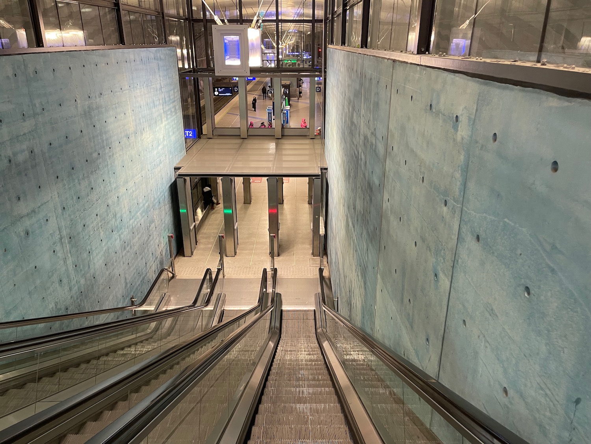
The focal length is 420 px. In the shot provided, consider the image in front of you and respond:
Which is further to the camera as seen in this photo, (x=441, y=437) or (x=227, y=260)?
(x=227, y=260)

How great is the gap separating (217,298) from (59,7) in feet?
21.3

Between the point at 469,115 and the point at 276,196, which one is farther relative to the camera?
the point at 276,196

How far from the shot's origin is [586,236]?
123cm

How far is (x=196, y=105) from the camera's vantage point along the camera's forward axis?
16.5 m

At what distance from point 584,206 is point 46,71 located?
22.2 ft

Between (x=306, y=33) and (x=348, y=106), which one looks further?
(x=306, y=33)

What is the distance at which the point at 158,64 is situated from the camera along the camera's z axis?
11406 millimetres

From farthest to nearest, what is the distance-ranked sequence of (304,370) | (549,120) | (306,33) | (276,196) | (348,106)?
(306,33) > (276,196) > (348,106) > (304,370) > (549,120)

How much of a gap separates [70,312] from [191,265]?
5.99 m

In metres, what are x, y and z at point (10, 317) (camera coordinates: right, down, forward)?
(-3.40, 1.13, 4.97)

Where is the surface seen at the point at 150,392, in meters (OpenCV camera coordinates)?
(-0.72, 0.85, 2.06)

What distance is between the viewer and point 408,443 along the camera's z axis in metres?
2.14

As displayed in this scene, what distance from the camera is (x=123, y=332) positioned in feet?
15.6

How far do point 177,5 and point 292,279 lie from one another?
10356mm

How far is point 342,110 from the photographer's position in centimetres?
804

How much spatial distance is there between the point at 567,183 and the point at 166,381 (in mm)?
2099

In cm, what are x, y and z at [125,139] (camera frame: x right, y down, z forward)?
(-370, -180, 909)

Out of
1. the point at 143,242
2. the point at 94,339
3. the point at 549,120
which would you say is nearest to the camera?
the point at 549,120

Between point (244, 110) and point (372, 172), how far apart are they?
13.1m

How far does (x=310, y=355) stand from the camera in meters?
5.68

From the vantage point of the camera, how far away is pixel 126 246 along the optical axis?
8.88 meters

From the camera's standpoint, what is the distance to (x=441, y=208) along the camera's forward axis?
8.00ft
